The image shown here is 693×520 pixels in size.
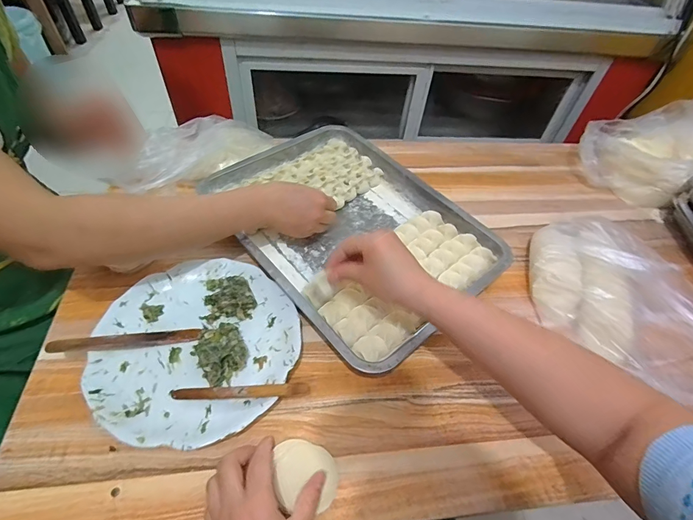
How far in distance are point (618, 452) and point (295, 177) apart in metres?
0.51

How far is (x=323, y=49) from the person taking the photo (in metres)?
0.87

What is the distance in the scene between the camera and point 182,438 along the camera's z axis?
1.148 ft

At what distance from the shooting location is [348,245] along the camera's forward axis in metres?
0.39

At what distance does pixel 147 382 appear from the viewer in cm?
39.4

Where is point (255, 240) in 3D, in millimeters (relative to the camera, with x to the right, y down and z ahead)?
(-129, -28, 531)

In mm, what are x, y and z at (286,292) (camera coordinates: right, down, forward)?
(-71, 39, 443)

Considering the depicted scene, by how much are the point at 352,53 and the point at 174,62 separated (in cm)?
40.0

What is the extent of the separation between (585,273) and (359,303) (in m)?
0.31

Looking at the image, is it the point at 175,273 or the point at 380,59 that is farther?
the point at 380,59

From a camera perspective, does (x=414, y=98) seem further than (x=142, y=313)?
Yes

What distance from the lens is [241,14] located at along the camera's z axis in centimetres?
79.6

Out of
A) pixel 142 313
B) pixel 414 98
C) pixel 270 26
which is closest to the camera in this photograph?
pixel 142 313

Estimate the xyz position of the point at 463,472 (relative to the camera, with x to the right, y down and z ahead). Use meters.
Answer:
(0.117, 0.213, 0.373)

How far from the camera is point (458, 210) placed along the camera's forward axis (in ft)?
1.81

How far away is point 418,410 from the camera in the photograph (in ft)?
1.33

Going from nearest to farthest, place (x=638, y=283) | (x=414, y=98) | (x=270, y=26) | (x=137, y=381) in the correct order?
(x=137, y=381) < (x=638, y=283) < (x=270, y=26) < (x=414, y=98)

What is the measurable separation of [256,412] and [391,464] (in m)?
0.14

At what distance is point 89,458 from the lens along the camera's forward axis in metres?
0.36

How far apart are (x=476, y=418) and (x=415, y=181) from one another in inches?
13.69

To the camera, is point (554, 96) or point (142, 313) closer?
point (142, 313)

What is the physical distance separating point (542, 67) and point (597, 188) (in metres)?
0.49

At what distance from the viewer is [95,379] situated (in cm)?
37.8
